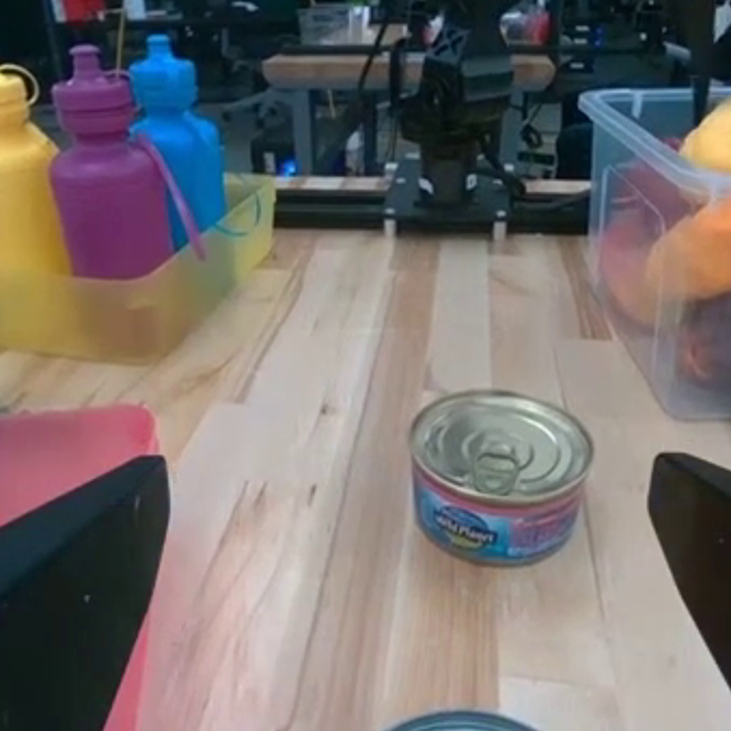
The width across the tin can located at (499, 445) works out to 77 mm.
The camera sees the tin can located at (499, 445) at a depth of 334 mm.
